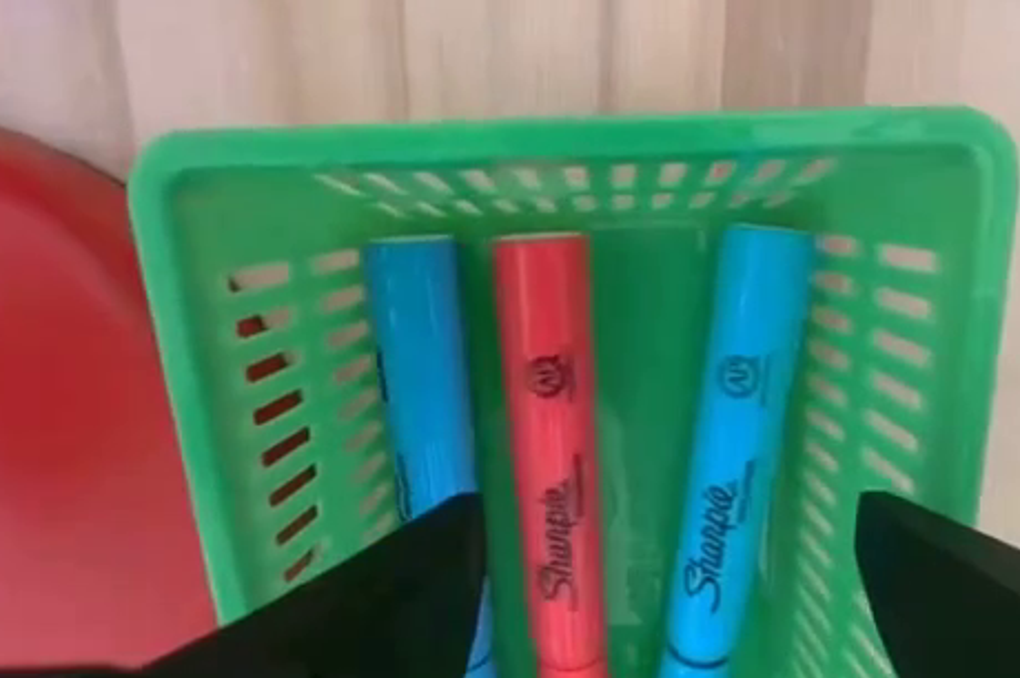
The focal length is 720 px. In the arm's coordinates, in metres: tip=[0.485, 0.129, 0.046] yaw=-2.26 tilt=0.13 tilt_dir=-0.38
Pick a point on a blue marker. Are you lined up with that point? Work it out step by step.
Blue marker: at (768, 255)
Spot straight below the gripper: (669, 443)
Error right in the image: about 0.017 m
Error up in the image: about 0.040 m
Image right, in the arm's axes = (cos(yaw), sin(yaw)) = (cos(-2.26), sin(-2.26)) = (-0.636, -0.772)
Image up, in the arm's axes = (-sin(yaw), cos(yaw)) = (0.772, -0.636)
Move = error right * image right + error up * image up = 0.017 * (-0.636, -0.772) + 0.040 * (0.772, -0.636) = (0.020, -0.039) m
New position = tip + move = (0.485, 0.129) + (0.020, -0.039) = (0.505, 0.090) m
Length of the move = sqrt(0.020^2 + (-0.039)^2) = 0.044 m
Lined up (within 0.02 m)? 0.044 >= 0.02, so no
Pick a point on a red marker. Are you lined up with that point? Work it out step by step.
Red marker: at (542, 262)
Spot straight below the gripper: (669, 443)
Error right in the image: about -0.023 m
Error up in the image: about 0.039 m
Image right, in the arm's axes = (cos(yaw), sin(yaw)) = (cos(-2.26), sin(-2.26)) = (-0.636, -0.772)
Image up, in the arm's axes = (-sin(yaw), cos(yaw)) = (0.772, -0.636)
Move = error right * image right + error up * image up = -0.023 * (-0.636, -0.772) + 0.039 * (0.772, -0.636) = (0.045, -0.007) m
New position = tip + move = (0.485, 0.129) + (0.045, -0.007) = (0.530, 0.122) m
Length of the move = sqrt(0.045^2 + (-0.007)^2) = 0.046 m
Lined up (within 0.02 m)? 0.046 >= 0.02, so no
